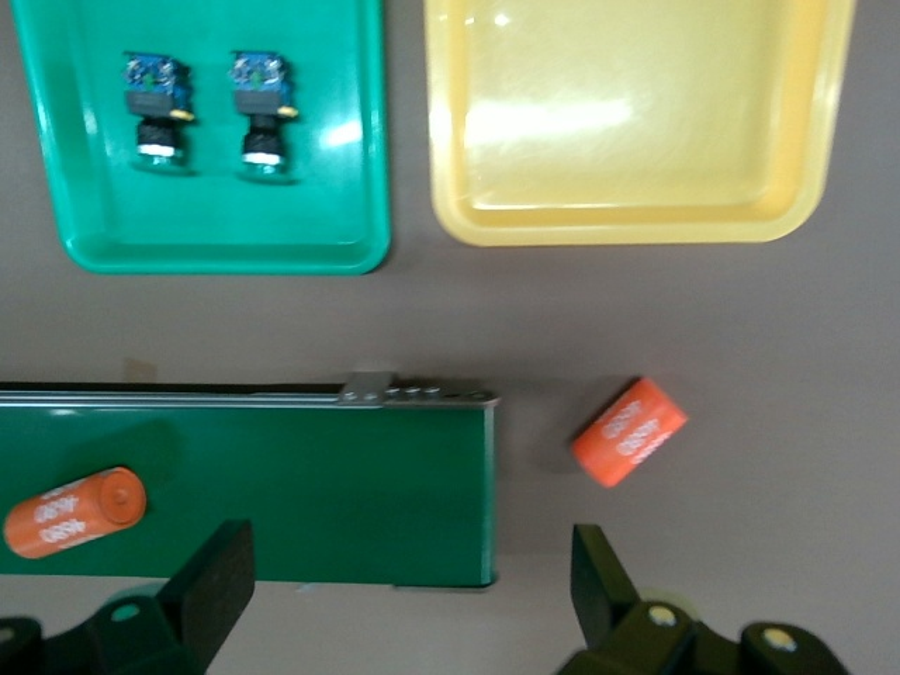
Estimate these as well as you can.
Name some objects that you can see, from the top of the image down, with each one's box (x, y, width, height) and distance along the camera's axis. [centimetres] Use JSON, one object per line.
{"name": "yellow plastic tray", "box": [426, 0, 429, 246], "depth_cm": 38.7}
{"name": "green plastic tray", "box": [13, 0, 377, 274], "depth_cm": 42.7}
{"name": "blue electronic component", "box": [229, 51, 69, 67], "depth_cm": 36.8}
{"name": "blue electronic component", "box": [124, 52, 70, 69], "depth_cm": 37.3}
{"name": "orange cylinder", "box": [572, 378, 116, 110], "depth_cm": 41.0}
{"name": "orange cylinder", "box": [4, 467, 142, 91], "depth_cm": 38.8}

